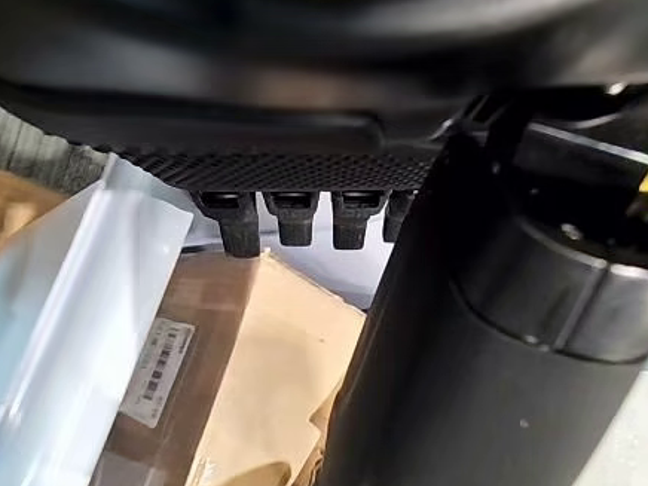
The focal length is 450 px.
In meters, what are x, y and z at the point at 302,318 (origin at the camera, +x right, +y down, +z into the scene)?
(-0.013, 0.043, 0.254)

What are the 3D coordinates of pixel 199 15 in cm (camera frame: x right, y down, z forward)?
(-1.2, -2.1, 4.4)

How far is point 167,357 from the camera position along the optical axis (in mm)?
238

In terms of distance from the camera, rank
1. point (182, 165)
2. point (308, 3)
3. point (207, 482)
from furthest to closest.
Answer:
point (207, 482), point (182, 165), point (308, 3)

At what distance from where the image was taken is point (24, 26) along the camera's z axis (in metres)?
0.046

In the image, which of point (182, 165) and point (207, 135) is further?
point (182, 165)

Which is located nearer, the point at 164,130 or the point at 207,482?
the point at 164,130

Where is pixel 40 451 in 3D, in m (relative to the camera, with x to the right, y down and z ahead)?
(-0.073, 0.053, 0.113)

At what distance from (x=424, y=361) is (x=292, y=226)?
10.9 centimetres

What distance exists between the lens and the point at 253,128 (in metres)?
0.055

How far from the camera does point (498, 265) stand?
45 millimetres

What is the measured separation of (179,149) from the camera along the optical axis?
6.5cm

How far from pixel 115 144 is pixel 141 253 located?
0.258 feet

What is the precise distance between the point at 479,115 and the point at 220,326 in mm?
199

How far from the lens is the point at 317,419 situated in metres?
0.258

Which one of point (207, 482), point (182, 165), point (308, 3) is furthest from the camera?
point (207, 482)

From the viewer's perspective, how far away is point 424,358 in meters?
0.049

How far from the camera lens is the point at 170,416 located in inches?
8.72

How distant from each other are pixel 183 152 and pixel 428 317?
4.3 cm

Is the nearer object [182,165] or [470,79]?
[470,79]

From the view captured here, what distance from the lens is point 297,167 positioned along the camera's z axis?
88mm

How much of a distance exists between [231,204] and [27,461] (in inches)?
3.42

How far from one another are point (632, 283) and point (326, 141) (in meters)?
0.037
